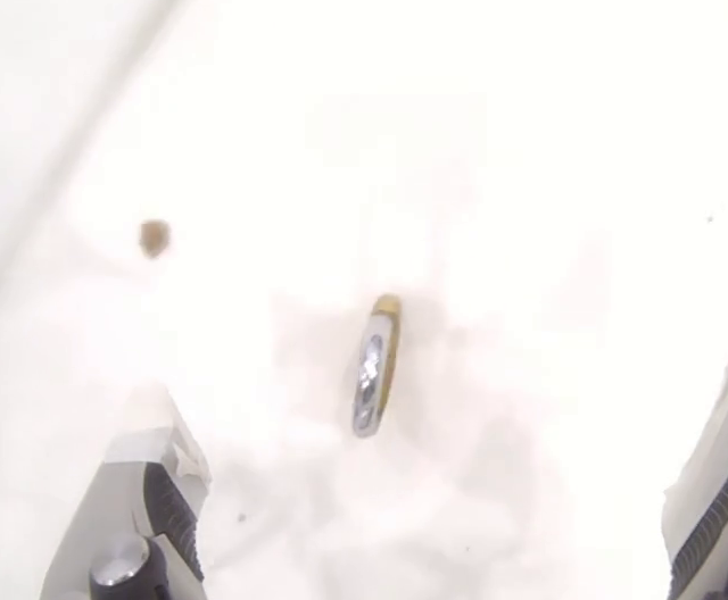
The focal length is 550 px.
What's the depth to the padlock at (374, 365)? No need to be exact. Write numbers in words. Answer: Fifteen centimetres.
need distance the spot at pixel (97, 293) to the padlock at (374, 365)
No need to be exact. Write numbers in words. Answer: Twelve centimetres.
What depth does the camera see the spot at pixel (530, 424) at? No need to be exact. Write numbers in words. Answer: Twenty-one centimetres.
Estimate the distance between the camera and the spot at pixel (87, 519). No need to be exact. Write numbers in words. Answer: Nine centimetres.
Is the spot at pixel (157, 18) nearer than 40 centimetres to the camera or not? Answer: Yes.
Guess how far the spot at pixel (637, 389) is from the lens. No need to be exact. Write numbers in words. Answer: Twenty centimetres.
